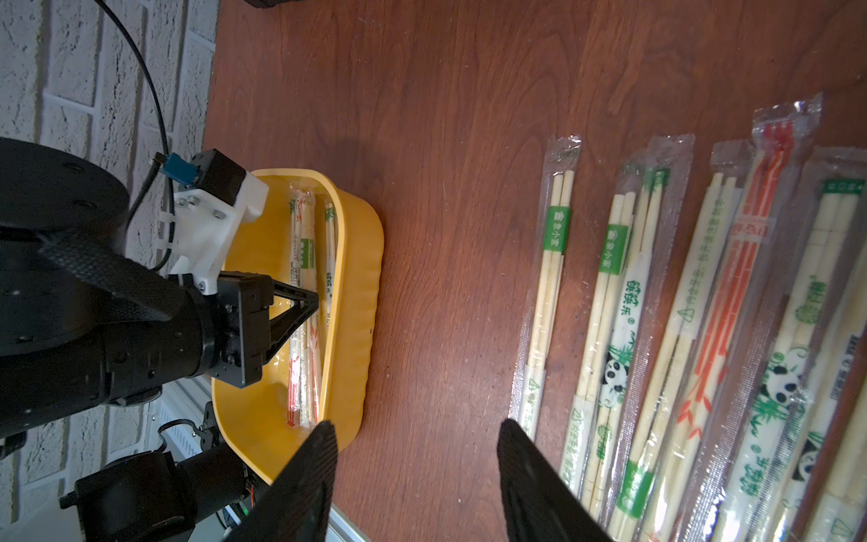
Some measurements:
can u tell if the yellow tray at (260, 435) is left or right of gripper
I'm going with left.
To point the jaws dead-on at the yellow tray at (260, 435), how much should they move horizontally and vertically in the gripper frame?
Move the gripper 16.1 cm left and 18.4 cm down.
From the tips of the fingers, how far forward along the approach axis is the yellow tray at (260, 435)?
That'd be 13.5 cm.
